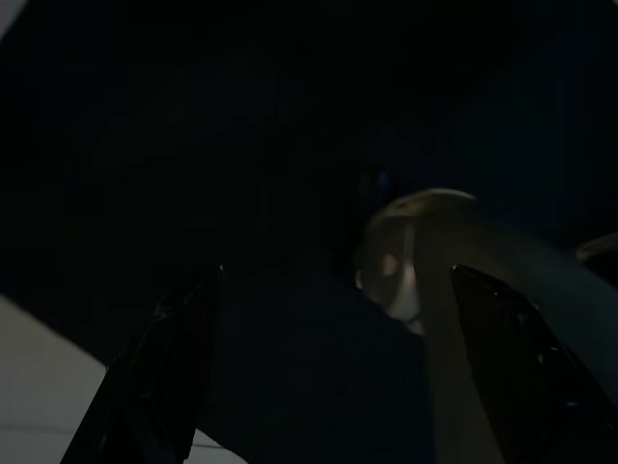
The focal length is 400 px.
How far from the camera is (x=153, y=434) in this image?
0.227ft

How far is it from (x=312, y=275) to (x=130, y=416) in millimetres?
562

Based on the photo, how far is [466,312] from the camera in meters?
0.104

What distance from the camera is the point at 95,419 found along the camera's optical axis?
6.4cm

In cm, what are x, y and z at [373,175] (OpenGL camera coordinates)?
(9.4, 8.5, -59.1)

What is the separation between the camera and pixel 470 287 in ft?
0.337

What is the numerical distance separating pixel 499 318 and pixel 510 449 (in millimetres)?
27

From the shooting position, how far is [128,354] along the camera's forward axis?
0.076m

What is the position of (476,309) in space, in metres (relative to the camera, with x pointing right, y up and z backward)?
(0.043, -0.020, -0.100)

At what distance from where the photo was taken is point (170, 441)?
0.074 meters

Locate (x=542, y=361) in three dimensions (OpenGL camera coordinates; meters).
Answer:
(0.043, -0.024, -0.072)

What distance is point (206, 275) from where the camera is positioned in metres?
0.103

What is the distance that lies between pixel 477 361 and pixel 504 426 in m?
0.017

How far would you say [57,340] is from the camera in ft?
2.100

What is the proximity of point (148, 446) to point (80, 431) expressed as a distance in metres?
0.012

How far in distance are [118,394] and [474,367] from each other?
3.15 inches

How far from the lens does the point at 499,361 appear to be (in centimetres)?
8.5
